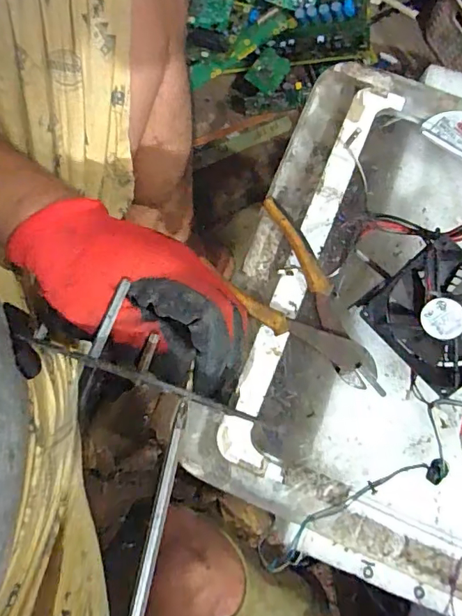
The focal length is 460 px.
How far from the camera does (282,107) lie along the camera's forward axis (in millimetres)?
727

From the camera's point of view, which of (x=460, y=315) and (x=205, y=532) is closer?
(x=460, y=315)

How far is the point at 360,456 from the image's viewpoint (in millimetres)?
392

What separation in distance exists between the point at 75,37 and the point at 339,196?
0.249 m

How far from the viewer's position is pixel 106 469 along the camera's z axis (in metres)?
0.692

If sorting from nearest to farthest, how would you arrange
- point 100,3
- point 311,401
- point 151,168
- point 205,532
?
point 100,3 < point 311,401 < point 151,168 < point 205,532

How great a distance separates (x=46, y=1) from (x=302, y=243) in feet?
0.861

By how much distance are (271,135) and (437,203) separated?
42.2 centimetres

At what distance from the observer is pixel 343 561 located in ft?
1.326

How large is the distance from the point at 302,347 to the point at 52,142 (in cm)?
25.4

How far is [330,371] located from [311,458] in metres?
0.071

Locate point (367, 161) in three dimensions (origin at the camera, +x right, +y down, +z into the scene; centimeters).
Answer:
(12.9, -14.1, 39.9)

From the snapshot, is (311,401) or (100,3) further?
(311,401)

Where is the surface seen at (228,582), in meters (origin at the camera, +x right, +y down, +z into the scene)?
(0.002, 0.296, 0.579)

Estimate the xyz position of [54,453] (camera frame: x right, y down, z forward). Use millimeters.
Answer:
(-119, 93, 349)

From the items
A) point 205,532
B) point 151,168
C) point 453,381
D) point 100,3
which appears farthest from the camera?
point 205,532

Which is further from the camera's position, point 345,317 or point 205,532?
point 205,532

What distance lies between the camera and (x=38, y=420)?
319 millimetres

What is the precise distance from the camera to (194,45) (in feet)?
2.319

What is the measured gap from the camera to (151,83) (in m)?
0.357

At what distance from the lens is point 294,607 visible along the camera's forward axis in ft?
2.024

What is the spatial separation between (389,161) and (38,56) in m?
0.303

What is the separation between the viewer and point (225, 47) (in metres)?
0.703
